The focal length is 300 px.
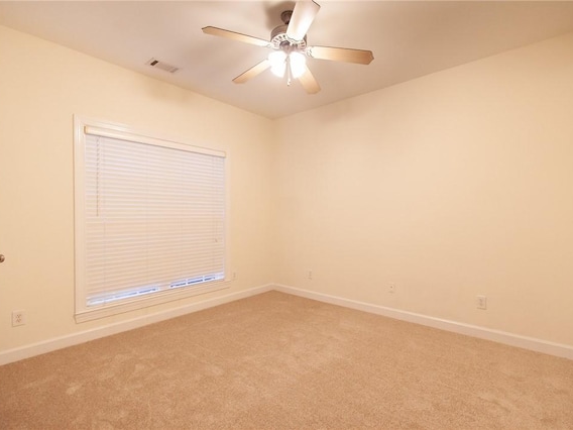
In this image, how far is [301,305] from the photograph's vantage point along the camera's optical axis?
3.92 metres

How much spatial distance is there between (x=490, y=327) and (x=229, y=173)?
3.44 metres

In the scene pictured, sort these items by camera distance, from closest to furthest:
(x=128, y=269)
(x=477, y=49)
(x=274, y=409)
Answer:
(x=274, y=409) → (x=477, y=49) → (x=128, y=269)

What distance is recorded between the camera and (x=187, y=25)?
2397 millimetres

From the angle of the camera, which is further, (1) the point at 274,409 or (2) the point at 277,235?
(2) the point at 277,235

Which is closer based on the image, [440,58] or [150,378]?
[150,378]

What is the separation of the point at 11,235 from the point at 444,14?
12.4ft

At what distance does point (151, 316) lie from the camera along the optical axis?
333 centimetres

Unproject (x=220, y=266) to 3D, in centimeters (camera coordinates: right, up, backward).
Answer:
(-88, -70, -407)

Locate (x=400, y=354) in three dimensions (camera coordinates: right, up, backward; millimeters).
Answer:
(967, -1178, -2508)

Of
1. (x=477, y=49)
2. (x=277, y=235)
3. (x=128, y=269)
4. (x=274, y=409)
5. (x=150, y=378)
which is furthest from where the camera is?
(x=277, y=235)

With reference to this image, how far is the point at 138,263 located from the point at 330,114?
297 centimetres

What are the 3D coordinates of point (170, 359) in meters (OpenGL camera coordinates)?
(-0.93, -1.17, -2.47)

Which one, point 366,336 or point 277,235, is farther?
point 277,235

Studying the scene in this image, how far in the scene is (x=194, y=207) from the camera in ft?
12.4

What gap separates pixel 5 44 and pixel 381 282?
412 centimetres

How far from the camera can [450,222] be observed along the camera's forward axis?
9.91 ft

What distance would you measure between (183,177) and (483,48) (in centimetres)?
334

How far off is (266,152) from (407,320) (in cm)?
305

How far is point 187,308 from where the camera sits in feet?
12.0

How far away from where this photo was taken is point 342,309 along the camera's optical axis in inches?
147

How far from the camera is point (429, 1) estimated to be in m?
2.07

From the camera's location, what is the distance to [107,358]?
2496mm
